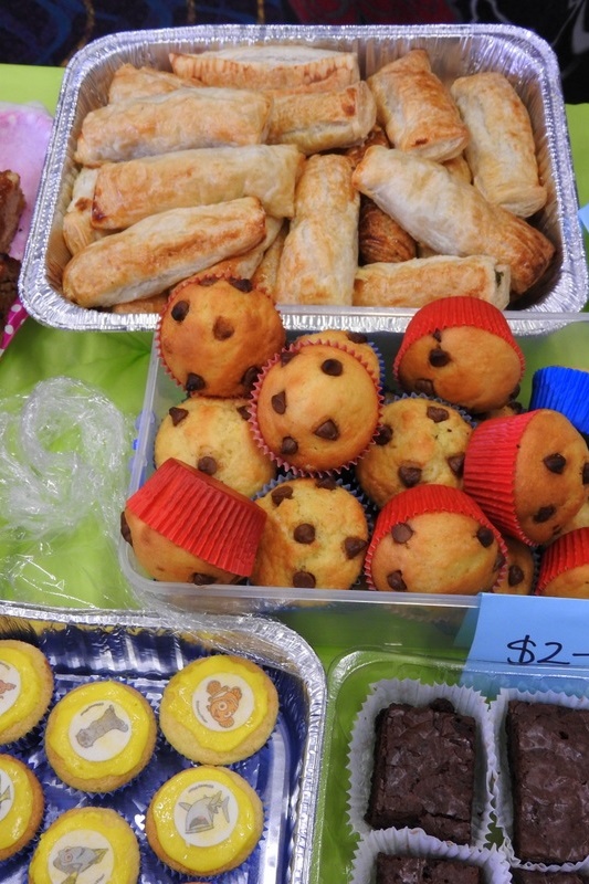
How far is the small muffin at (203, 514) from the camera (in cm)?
47.0
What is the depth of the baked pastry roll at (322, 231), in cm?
63.4
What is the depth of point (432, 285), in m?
0.618
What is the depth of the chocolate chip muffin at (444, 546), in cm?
47.4
